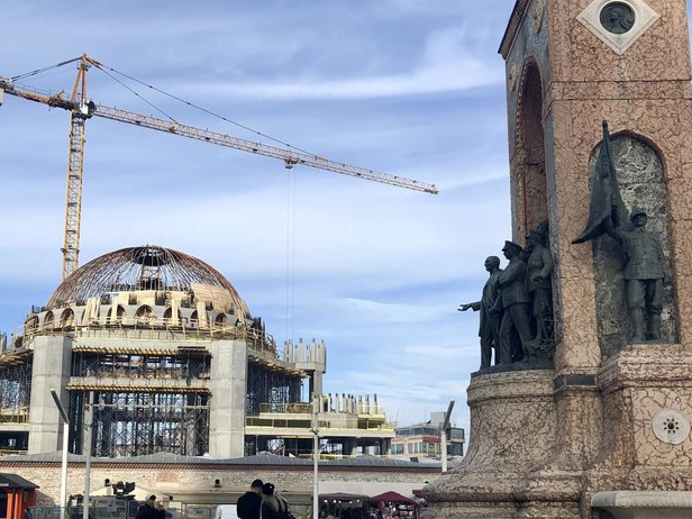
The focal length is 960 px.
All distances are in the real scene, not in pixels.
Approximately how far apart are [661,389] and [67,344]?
53.6m

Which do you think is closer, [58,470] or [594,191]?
[594,191]

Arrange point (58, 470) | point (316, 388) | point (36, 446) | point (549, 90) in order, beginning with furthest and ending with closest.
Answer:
point (316, 388) → point (36, 446) → point (58, 470) → point (549, 90)

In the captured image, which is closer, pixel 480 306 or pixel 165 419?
pixel 480 306

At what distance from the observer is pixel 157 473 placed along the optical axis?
50453 mm

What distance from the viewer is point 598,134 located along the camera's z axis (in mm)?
15179

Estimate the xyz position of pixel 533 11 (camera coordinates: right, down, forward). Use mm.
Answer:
(3177, -4222, 16731)

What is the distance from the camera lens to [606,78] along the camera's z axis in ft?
50.6

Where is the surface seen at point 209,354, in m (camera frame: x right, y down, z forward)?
(-8.97, 6.24, 62.44)

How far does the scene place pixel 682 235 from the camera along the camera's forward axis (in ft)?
49.0

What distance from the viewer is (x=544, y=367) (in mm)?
14767

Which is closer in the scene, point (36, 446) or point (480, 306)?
point (480, 306)

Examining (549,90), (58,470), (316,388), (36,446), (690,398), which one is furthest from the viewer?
(316,388)

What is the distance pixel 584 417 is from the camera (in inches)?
547

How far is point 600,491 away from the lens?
12.6 meters

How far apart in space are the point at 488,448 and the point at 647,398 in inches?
103

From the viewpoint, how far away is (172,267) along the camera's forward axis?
224 ft

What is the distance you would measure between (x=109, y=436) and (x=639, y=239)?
53726mm

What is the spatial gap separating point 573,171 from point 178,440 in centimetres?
5231

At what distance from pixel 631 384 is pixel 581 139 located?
13.4 feet

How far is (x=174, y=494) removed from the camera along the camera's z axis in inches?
1975

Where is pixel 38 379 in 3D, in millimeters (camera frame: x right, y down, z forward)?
(-19732, 7685, 60339)

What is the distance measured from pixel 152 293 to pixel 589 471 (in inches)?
2149
